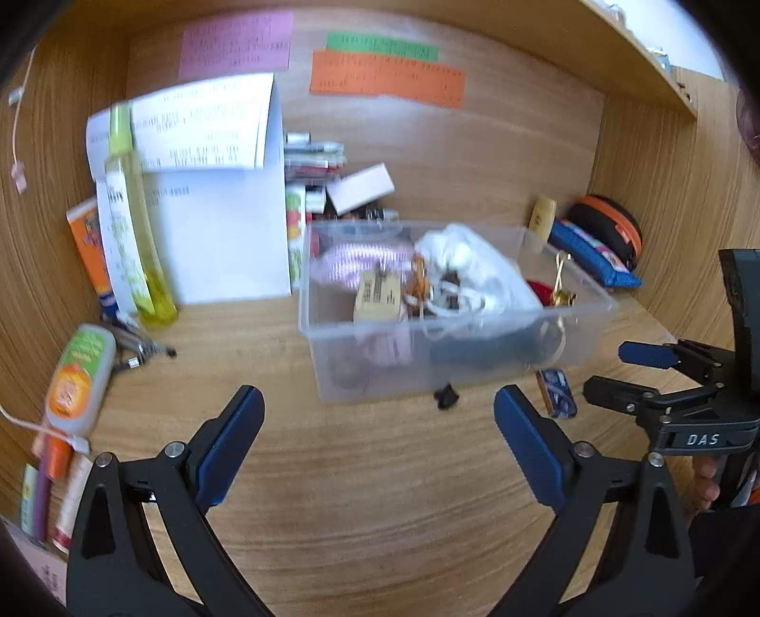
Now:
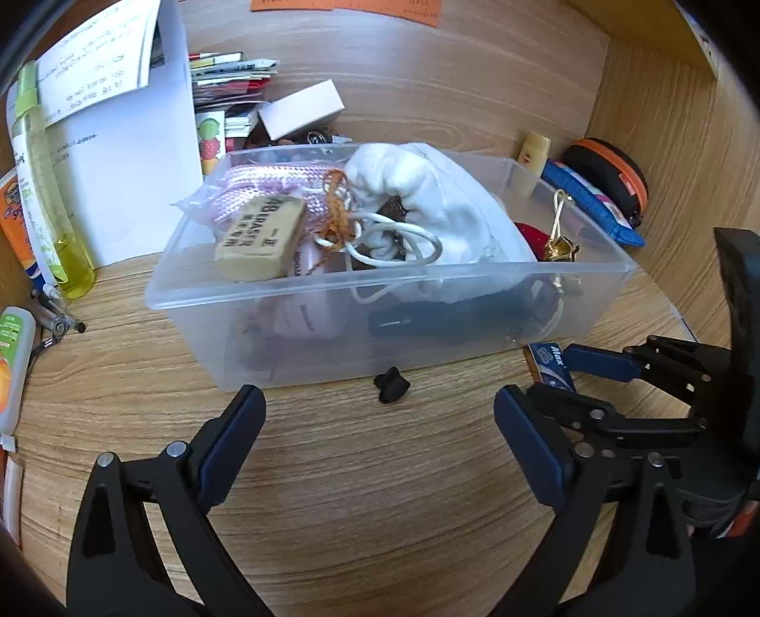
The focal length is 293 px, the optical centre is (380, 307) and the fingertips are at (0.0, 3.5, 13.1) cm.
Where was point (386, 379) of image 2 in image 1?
[443, 393]
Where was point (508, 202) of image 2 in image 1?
[523, 262]
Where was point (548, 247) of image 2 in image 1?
[552, 297]
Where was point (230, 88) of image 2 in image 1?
[312, 172]
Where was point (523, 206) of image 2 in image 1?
[535, 262]
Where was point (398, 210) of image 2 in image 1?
[455, 279]
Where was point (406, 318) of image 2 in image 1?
[456, 349]
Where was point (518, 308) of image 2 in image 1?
[531, 342]
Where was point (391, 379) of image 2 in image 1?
[446, 392]
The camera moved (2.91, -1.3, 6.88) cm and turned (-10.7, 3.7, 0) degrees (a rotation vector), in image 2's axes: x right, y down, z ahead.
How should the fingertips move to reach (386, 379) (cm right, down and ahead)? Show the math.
Same point in image 1: (443, 393)
Lens distortion: too large to triangulate
Estimated depth ≈ 14.2 cm
Right of the camera = (x − centre x) × depth ÷ focal length = (386 − 380) × 14.2 ÷ 293 = 0.3 cm
Down from the camera = (y − centre y) × depth ÷ focal length = (379 − 307) × 14.2 ÷ 293 = 3.5 cm
Offset = (right, down, depth) − fingertips = (0.3, 3.5, 14.2) − (0.0, 3.5, 13.1) = (0.3, 0.0, 1.1) cm
Is that point where the fingertips would close? maybe
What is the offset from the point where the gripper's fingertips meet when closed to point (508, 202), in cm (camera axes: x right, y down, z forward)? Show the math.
Same point in image 1: (523, 262)
Lens distortion: too large to triangulate
Estimated depth ≈ 25.3 cm
Right of the camera ≈ 12.5 cm
Down from the camera ≈ -10.2 cm
Offset = (right, down, depth) − fingertips = (12.5, -10.2, 25.3) − (0.0, 3.5, 13.1) = (12.5, -13.7, 12.2) cm
Is that point where the fingertips would close? no
